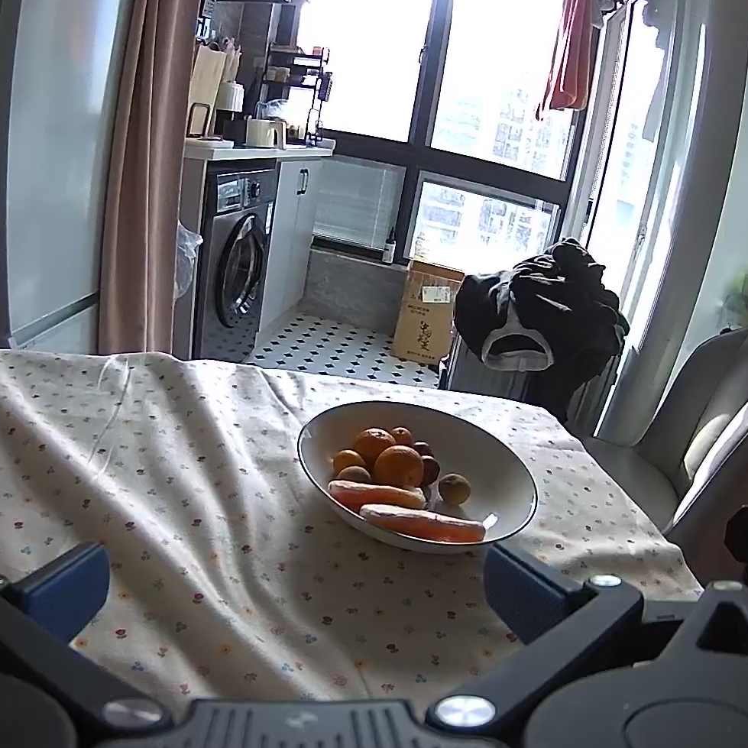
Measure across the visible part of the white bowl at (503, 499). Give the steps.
Physical size ~ 20.4 cm
Edges: (298, 439), (531, 516)
Size in the image = sqrt((531 - 298)**2 + (516 - 439)**2) = 245 px
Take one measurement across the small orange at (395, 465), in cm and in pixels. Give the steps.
Physical size ~ 4.0 cm
Edges: (375, 462), (423, 470)
Size in the image = sqrt((423 - 375)**2 + (470 - 462)**2) = 49 px
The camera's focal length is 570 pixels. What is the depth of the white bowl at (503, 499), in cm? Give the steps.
Distance = focal length * physical size / size in the image = 570 * 20.4 / 245 = 47.5 cm
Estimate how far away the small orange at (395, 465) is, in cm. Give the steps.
Distance = focal length * physical size / size in the image = 570 * 4.0 / 49 = 46.5 cm
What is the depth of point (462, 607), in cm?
37.3
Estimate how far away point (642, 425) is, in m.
1.298
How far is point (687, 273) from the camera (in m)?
1.127
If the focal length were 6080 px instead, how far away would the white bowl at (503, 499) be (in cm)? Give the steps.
Distance = focal length * physical size / size in the image = 6080 * 20.4 / 245 = 506.3 cm
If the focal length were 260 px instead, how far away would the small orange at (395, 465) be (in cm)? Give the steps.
Distance = focal length * physical size / size in the image = 260 * 4.0 / 49 = 21.2 cm
